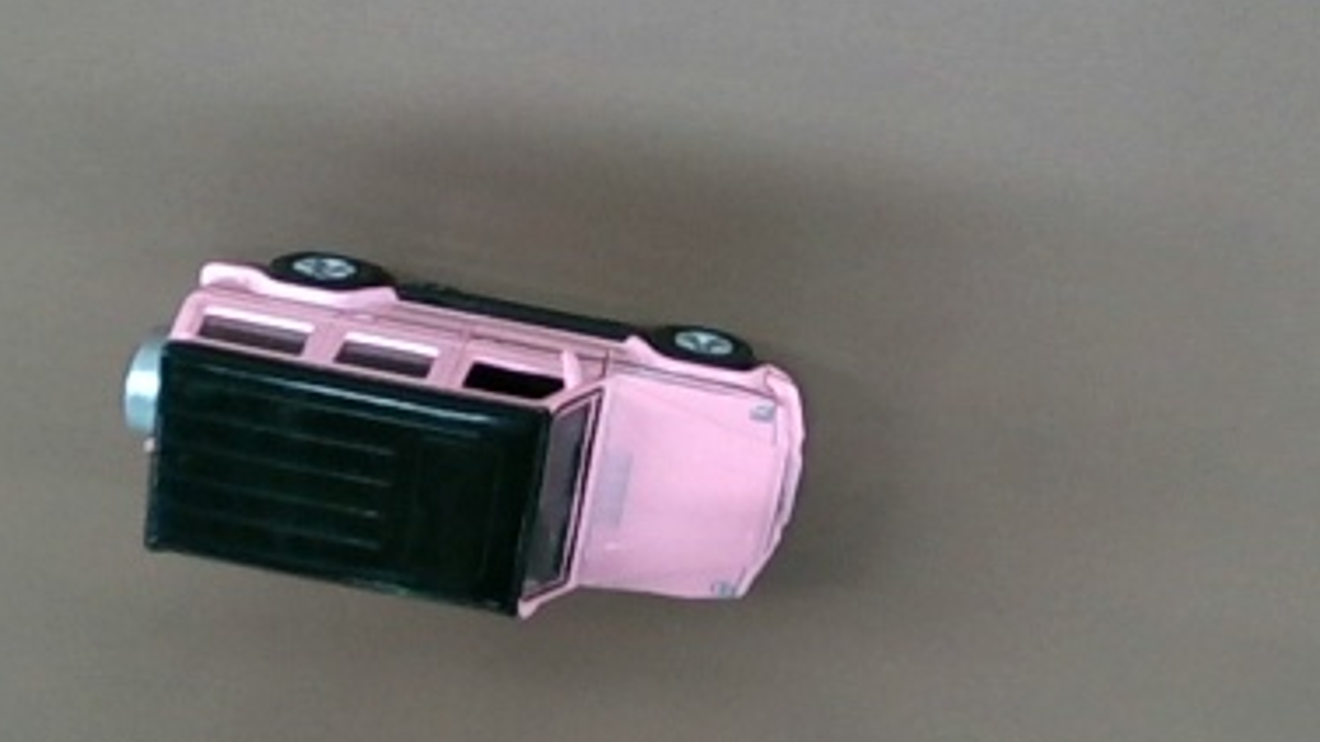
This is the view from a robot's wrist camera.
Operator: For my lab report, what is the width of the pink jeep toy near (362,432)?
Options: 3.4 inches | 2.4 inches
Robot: 2.4 inches
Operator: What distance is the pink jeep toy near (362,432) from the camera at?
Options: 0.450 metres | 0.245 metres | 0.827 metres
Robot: 0.245 metres
